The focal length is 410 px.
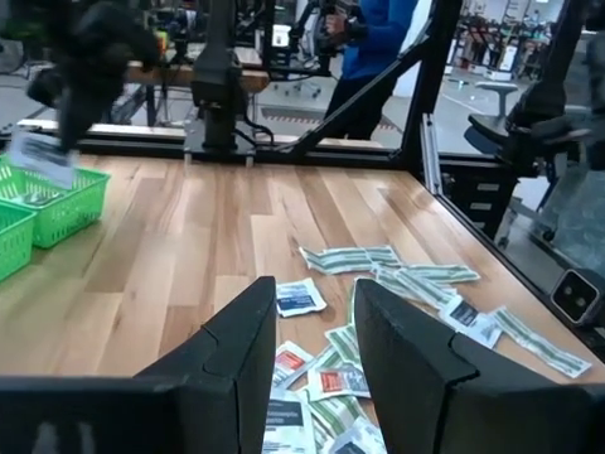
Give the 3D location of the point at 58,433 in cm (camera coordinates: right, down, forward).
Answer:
(-2.1, 1.8, 3.4)

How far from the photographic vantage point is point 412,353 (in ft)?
0.237

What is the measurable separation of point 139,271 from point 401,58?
22.32 inches

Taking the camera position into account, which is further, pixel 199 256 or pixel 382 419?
pixel 199 256

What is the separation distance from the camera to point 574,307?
1.397ft

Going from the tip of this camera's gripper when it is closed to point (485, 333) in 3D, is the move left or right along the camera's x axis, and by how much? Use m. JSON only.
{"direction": "right", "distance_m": 0.174}

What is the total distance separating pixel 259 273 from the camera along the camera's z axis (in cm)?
45.1

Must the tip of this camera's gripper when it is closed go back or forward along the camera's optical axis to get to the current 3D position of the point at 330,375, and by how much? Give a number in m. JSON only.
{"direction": "forward", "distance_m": 0.224}

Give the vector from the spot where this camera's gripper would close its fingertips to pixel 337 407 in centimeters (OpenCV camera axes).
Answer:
(2.0, 11.6, 19.7)

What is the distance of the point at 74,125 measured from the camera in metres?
0.364

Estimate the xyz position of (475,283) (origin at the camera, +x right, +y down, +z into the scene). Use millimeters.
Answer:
(203, 66, 486)

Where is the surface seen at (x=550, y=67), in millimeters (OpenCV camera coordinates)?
(456, -294, 769)

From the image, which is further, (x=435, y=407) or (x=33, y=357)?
(x=33, y=357)

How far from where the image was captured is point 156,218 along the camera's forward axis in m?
0.530

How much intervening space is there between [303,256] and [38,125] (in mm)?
604

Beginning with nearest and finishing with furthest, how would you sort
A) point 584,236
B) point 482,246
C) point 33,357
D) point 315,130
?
point 33,357 < point 482,246 < point 315,130 < point 584,236

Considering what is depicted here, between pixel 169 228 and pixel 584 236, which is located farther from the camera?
pixel 584 236

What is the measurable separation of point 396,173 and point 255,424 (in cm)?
76.4

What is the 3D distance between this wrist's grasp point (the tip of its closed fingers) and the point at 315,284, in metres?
0.340

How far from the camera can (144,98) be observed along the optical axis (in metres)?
2.600

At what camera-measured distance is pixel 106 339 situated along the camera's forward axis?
1.109 ft

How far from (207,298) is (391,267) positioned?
22.0 centimetres

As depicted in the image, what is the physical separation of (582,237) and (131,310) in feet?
9.718

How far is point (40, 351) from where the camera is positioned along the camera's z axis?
31.8cm

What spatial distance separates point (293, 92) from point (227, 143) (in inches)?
166.99

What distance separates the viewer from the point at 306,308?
40.7 cm

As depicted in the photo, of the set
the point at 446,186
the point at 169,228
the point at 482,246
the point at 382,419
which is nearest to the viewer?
the point at 382,419
